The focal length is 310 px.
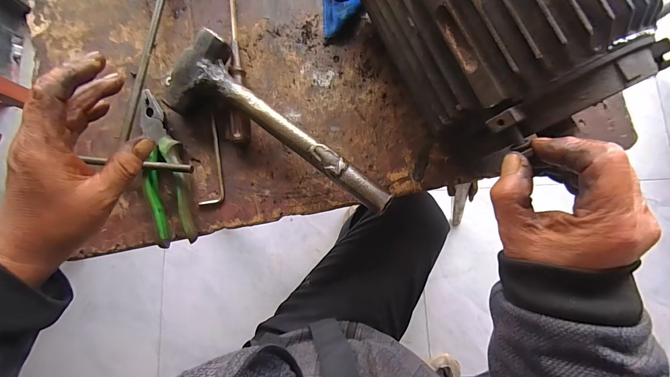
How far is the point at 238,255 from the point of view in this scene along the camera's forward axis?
973 mm

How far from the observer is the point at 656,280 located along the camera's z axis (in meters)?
0.889

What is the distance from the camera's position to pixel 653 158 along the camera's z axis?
967 mm

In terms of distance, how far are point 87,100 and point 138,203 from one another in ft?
0.476

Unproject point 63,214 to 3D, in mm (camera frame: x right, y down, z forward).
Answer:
(-212, 21, 244)

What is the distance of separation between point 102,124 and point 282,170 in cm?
24.1

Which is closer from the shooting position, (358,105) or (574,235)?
(574,235)

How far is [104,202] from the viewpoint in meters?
0.260

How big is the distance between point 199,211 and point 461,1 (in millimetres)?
350

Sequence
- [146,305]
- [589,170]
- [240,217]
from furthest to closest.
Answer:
[146,305] > [240,217] > [589,170]

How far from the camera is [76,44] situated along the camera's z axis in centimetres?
42.3

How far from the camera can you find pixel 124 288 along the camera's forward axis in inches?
40.00

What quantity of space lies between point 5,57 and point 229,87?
1.255 m

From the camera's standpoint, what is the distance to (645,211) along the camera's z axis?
0.632 ft

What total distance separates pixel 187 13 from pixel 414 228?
43.6 centimetres

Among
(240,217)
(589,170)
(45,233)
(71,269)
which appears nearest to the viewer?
(589,170)

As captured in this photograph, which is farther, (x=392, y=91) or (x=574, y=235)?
(x=392, y=91)

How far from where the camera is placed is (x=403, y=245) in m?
0.443

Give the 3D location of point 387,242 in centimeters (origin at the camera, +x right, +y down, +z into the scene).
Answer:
(7.4, 7.6, 43.8)

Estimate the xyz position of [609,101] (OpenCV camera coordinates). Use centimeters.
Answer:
(33.9, -10.7, 38.7)

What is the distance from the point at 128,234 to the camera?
0.388m

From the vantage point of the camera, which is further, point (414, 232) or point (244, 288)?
point (244, 288)

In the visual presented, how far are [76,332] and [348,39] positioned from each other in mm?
1161
